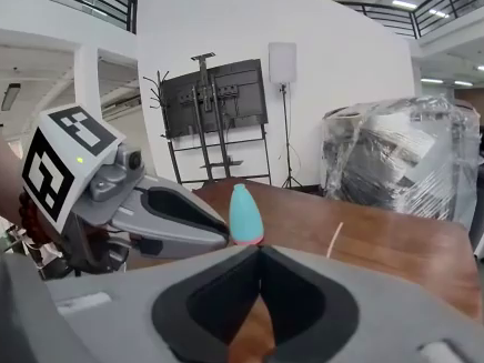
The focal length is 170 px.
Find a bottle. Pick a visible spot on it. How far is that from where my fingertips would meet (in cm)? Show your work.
Where the fingertips would meet: pixel (251, 239), depth: about 10.7 cm
Bottle: pixel (246, 215), depth: about 36.8 cm
Ahead = object depth - fingertip depth = 36.8 - 10.7 = 26.1 cm
Right of the fingertips: about -2.7 cm
Down from the fingertips: about 7.2 cm
Total distance = sqrt(ahead^2 + right^2 + down^2) = sqrt(26.1^2 + (-2.7)^2 + 7.2^2) = 27.2 cm
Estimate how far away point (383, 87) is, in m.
1.66
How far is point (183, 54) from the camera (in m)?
1.71
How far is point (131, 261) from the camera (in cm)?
33.5
